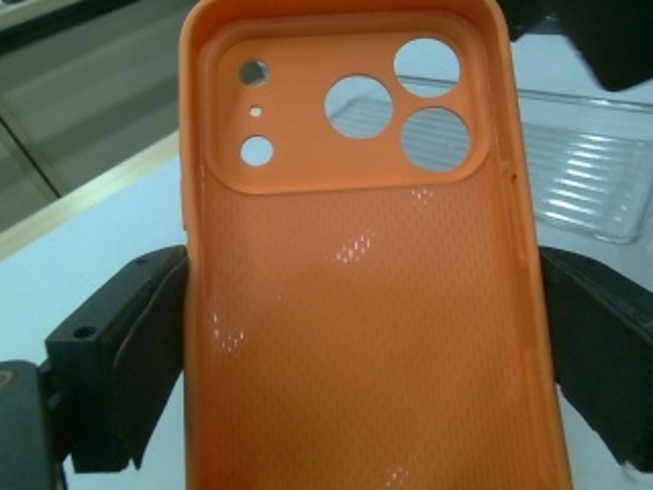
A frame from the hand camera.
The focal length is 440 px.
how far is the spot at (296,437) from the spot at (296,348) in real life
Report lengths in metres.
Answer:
0.017 metres
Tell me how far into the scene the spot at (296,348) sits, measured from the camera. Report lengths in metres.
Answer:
0.086 metres
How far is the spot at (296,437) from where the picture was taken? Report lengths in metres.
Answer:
0.084 metres
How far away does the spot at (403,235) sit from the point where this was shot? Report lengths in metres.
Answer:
0.090 metres
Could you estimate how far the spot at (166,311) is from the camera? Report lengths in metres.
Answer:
0.077 metres
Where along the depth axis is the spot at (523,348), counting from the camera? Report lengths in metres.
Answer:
0.087 metres
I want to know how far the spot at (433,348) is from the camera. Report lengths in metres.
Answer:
0.087 metres
